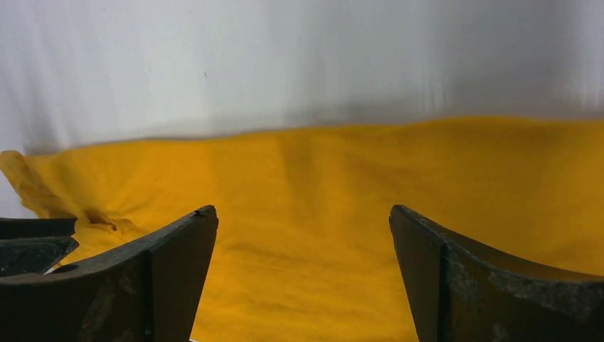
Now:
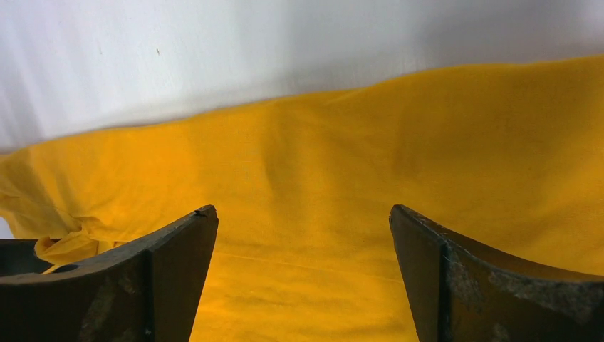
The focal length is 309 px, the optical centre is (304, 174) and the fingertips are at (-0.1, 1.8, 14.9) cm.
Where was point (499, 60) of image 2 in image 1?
[515, 114]
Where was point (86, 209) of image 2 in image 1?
[121, 212]
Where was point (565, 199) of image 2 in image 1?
[572, 235]
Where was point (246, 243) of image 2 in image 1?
[275, 254]
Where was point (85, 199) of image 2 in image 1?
[118, 201]
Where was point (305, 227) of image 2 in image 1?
[333, 244]
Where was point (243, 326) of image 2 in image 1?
[264, 331]
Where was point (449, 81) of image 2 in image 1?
[468, 128]
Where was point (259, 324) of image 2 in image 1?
[280, 329]
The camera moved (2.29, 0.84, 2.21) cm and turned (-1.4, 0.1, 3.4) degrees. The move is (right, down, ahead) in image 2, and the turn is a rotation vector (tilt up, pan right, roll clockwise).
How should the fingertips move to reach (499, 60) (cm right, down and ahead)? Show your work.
In image 1: (515, 114)
Lens distortion: small
Without the rotation = (515, 114) rotated by (1.4, -0.1, -3.4) degrees = (511, 94)
Disparity in y = 94 - 60 = 34 px
Pixels from centre = 94 - 174 = -80 px
Depth = (focal length * move down - pixels from centre * move ahead) / disparity = (309 * 0.84 - (-80) * 2.21) / 34 = (259.56 - (-176.8)) / 34 = 436.36 / 34 = 12.8 cm
Right of the camera = (x - centre x) * depth / focal length = (499 - 304) * 12.8 / 309 = 8.1 cm
Down from the camera = (y - centre y) * depth / focal length = (60 - 174) * 12.8 / 309 = -4.7 cm
From the fingertips = (right, down, depth) - fingertips = (8.1, -4.7, 12.8) - (-0.1, 1.8, 14.9) = (8.2, -6.5, -2.1) cm
Between the fingers? no
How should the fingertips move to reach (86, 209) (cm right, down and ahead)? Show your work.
In image 1: (121, 212)
Lens distortion: small
Without the rotation = (121, 212) rotated by (1.4, -0.1, -3.4) degrees = (123, 215)
Disparity in x = 123 - 86 = 37 px
Pixels from centre = 123 - 304 = -181 px
Depth = (focal length * move right - pixels from centre * move ahead) / disparity = (309 * 2.29 - (-181) * 2.21) / 37 = (707.61 - (-400.01)) / 37 = 1107.62 / 37 = 29.9 cm
Right of the camera: about -21.4 cm
Down from the camera: about 3.5 cm
From the fingertips = (right, down, depth) - fingertips = (-21.4, 3.5, 29.9) - (-0.1, 1.8, 14.9) = (-21.3, 1.7, 15.0) cm
Between the fingers? no
